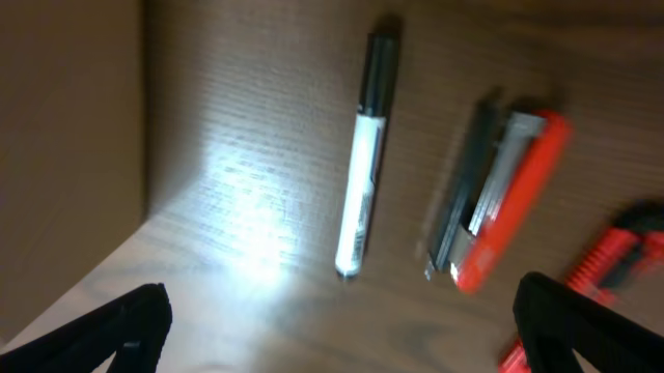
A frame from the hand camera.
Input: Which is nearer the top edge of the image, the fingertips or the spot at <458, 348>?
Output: the fingertips
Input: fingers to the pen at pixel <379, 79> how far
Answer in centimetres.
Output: 11.0 centimeters
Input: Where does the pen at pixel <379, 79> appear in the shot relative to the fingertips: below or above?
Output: above
